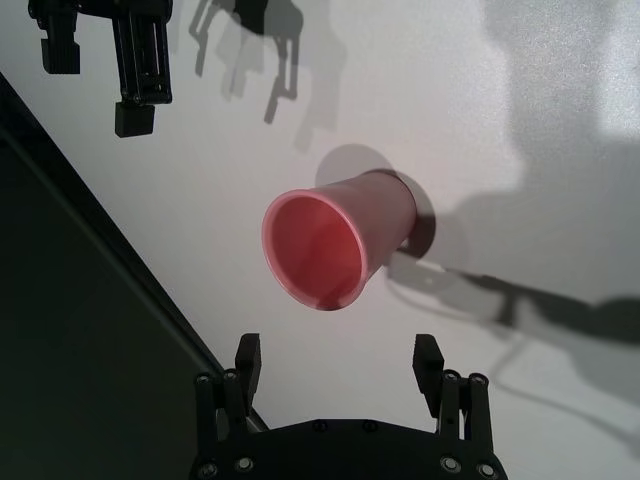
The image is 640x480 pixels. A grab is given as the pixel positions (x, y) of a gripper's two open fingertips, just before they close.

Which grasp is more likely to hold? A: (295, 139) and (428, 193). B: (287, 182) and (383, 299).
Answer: B

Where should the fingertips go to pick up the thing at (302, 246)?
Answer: [[298, 169], [377, 303]]

